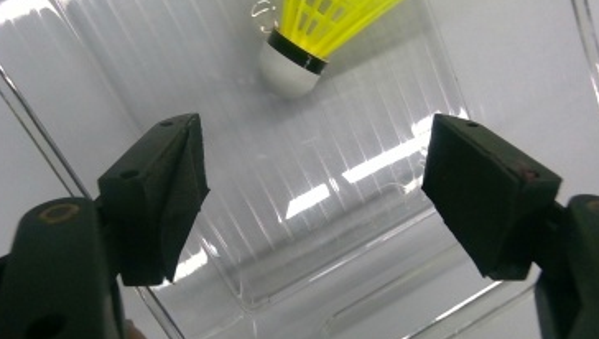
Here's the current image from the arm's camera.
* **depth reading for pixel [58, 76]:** 0.149 m
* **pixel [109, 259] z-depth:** 0.070 m
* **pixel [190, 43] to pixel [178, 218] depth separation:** 0.062 m
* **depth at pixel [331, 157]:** 0.180 m
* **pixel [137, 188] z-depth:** 0.076 m
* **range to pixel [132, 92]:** 0.156 m
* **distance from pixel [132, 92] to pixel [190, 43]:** 0.033 m
